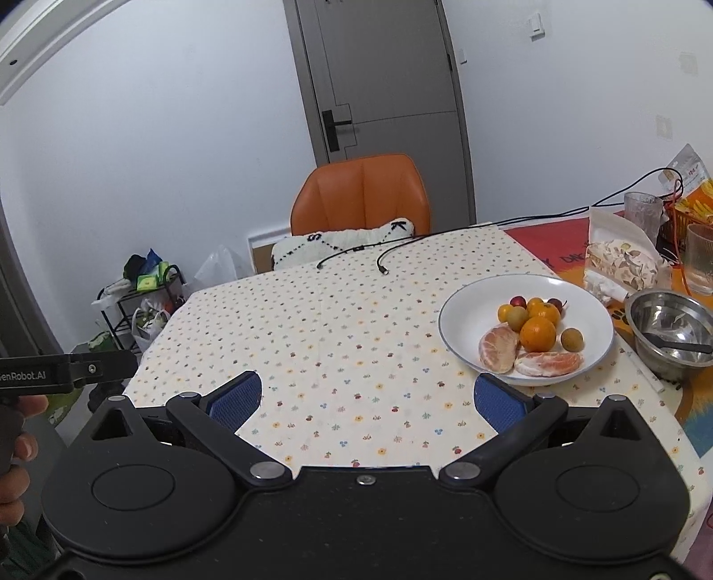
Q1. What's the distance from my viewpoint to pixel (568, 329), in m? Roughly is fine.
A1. 0.32 meters

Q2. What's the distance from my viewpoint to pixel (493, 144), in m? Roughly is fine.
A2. 1.48 meters

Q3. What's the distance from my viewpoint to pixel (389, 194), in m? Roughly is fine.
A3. 1.04 meters

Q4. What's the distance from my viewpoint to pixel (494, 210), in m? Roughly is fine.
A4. 1.68 meters

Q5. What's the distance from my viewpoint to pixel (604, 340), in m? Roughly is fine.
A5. 0.29 meters

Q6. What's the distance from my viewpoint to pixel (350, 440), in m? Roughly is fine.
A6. 0.30 meters

